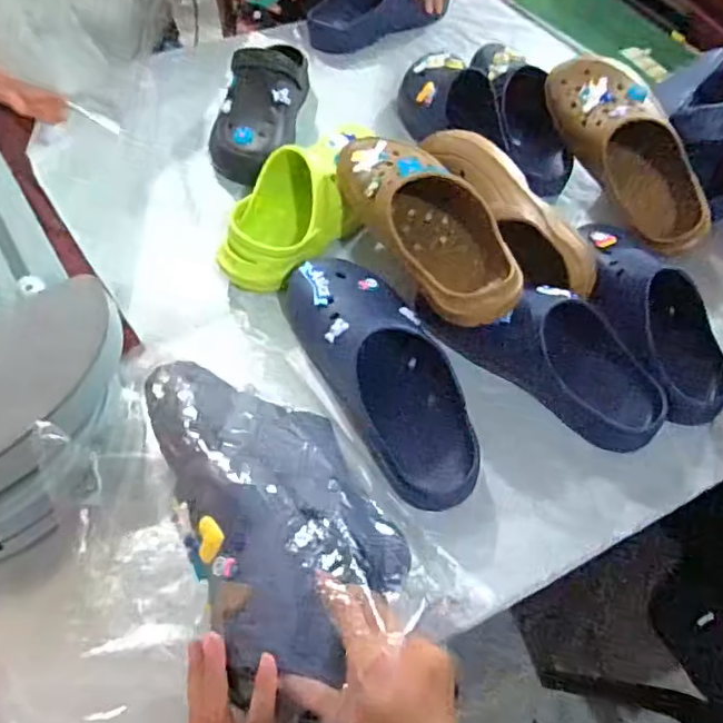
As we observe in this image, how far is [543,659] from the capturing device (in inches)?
42.70

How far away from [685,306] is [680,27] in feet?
2.360

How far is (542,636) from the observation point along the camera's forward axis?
109.5 cm

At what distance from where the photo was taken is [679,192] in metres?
0.723

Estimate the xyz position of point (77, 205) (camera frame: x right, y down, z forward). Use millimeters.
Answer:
(-349, -192, 799)

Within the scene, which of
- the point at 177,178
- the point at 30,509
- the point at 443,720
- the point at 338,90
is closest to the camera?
the point at 443,720

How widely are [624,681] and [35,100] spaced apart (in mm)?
1205

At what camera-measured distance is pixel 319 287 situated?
661 millimetres

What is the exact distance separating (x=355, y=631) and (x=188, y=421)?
0.709ft

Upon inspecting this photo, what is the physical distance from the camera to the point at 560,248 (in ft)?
2.183

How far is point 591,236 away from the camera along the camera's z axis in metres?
0.711

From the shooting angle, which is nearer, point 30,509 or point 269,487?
point 269,487

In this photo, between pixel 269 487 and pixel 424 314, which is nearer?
pixel 269 487

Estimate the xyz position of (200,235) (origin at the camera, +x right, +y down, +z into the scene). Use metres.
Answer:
(-0.197, -0.155, 0.791)

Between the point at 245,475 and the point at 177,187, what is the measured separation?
49.5cm

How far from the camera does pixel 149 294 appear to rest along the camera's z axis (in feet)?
2.406

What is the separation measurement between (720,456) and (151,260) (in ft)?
2.185

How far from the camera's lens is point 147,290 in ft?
2.413

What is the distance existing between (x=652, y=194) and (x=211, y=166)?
0.567 meters

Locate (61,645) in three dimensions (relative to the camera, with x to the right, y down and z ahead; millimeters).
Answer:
(-234, 223, 498)

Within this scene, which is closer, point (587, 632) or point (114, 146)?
point (114, 146)

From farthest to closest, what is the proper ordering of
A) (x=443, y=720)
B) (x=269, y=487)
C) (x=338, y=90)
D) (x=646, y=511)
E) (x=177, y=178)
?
(x=338, y=90)
(x=177, y=178)
(x=646, y=511)
(x=269, y=487)
(x=443, y=720)

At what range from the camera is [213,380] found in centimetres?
56.1
